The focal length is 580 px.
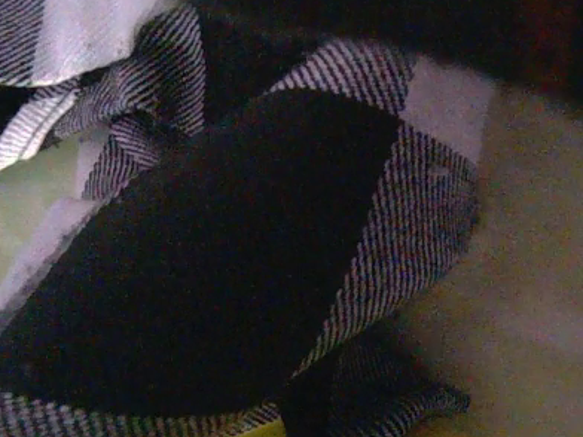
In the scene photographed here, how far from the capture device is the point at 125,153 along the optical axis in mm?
102

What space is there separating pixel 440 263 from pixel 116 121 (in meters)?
0.061

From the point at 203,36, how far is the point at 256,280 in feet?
0.170

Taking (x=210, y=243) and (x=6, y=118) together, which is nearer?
(x=210, y=243)

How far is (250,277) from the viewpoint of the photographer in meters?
0.063

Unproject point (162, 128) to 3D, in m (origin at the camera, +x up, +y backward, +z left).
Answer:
(0.015, -0.101, 0.022)

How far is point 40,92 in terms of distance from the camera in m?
0.109

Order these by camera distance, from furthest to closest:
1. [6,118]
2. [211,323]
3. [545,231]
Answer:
[6,118], [545,231], [211,323]

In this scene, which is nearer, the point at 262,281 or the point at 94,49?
the point at 262,281

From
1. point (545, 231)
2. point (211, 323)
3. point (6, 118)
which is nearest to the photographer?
point (211, 323)

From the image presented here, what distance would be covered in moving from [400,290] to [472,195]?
0.060 ft

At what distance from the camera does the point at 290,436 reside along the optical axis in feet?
0.268

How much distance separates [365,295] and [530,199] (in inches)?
1.39

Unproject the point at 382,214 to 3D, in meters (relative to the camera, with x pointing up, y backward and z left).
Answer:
(0.000, -0.070, -0.011)

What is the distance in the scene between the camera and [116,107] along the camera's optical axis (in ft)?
0.326

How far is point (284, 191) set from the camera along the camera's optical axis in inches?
2.57

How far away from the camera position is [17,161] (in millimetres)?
117

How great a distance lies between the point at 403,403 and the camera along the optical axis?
8.6 cm

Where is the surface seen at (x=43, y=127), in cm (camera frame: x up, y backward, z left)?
(1.7, -11.1, 4.6)

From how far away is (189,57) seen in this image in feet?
0.328

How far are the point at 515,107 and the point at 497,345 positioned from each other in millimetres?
38

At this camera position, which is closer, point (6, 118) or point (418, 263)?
point (418, 263)
